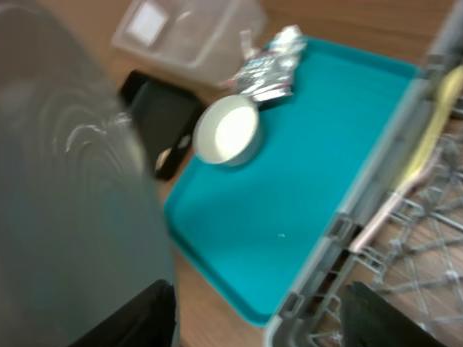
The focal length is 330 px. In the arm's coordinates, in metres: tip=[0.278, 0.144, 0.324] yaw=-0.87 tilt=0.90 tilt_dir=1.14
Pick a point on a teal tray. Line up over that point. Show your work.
Teal tray: at (250, 211)
Going straight down, the gripper lands at: (396, 300)
Offset right in the image: about -0.196 m
Offset up in the image: about 0.130 m
Image right, in the arm's axes = (cos(yaw), sin(yaw)) = (cos(-0.87), sin(-0.87)) = (0.645, -0.764)
Image up, in the arm's axes = (-sin(yaw), cos(yaw)) = (0.764, 0.645)
Move = offset right * image right + offset up * image up = -0.196 * (0.645, -0.764) + 0.130 * (0.764, 0.645) = (-0.027, 0.234) m
Target = tip + move = (0.278, 0.144) + (-0.027, 0.234) = (0.251, 0.378) m
Length of the move = sqrt((-0.027)^2 + 0.234^2) = 0.236 m
Lined up to begin with (within 0.02 m)? 0.236 >= 0.02, so no
